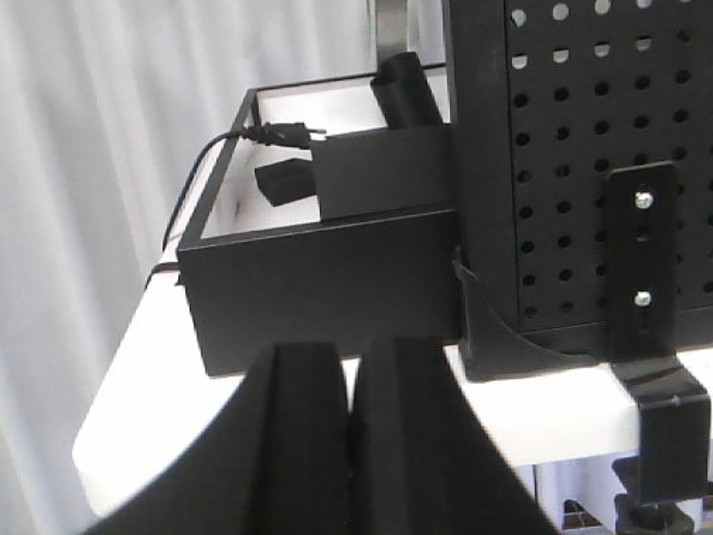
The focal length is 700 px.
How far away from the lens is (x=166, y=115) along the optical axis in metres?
0.990

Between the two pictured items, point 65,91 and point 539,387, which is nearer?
point 539,387

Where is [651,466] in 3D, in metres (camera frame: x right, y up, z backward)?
(0.126, -0.085, -0.310)

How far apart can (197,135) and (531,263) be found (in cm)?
80.9

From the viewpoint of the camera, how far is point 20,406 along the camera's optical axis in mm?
1145

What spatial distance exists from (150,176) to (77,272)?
185 mm

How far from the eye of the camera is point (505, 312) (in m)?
0.314

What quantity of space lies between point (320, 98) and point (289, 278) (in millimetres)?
367

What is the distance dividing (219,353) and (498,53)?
0.196 metres

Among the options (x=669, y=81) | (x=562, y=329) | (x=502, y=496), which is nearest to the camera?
(x=502, y=496)

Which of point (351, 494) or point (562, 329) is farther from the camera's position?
point (562, 329)

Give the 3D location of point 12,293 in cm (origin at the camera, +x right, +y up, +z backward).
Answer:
(-53.3, -4.0, -108.7)

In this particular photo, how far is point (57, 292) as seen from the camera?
1.071 meters

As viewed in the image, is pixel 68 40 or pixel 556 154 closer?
pixel 556 154

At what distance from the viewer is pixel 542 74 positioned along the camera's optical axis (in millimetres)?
270

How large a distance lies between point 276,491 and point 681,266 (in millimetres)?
277

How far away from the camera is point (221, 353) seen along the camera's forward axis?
352 millimetres

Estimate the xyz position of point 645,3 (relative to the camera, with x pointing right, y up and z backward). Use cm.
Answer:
(11.0, 10.1, -26.2)

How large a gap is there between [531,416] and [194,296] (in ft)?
0.539

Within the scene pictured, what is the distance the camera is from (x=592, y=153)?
285mm

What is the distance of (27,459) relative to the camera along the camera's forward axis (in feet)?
3.857

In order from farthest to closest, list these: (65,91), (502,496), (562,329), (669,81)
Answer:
(65,91)
(562,329)
(669,81)
(502,496)

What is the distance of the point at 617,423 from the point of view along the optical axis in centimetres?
31.0
